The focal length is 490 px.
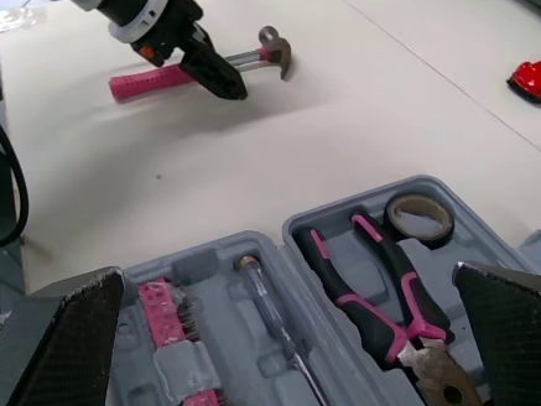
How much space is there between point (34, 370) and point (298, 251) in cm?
24.2

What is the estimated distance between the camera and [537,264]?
28.1 centimetres

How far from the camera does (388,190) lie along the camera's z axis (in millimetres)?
331

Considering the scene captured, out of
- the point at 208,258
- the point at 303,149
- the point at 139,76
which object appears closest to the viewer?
the point at 208,258

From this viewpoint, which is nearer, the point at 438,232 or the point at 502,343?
the point at 502,343

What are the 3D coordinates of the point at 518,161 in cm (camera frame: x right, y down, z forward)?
(18.8, -3.1, 38.1)

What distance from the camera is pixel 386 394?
0.23 metres

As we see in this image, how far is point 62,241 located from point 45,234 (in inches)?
0.67

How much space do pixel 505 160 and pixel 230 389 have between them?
27.5 centimetres

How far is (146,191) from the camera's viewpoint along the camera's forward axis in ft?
1.20

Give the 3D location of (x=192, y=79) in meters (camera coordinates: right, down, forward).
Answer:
(-0.075, -0.116, 0.470)

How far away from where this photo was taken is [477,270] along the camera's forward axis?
0.09 meters

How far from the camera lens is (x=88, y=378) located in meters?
0.08

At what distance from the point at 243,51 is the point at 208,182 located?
19.5 centimetres

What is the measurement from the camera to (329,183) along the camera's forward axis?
14.23 inches

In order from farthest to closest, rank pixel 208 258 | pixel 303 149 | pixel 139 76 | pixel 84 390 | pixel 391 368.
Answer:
pixel 139 76 > pixel 303 149 > pixel 208 258 > pixel 391 368 > pixel 84 390

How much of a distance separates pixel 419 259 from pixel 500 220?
7.6 cm

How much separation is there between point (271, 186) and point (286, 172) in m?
0.02

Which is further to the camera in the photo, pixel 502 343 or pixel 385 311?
pixel 385 311

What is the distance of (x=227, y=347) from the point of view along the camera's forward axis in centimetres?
25.9

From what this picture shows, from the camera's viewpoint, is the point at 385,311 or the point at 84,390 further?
the point at 385,311

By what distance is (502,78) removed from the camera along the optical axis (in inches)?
18.57

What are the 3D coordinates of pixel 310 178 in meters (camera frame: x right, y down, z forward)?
(0.029, -0.017, 0.365)
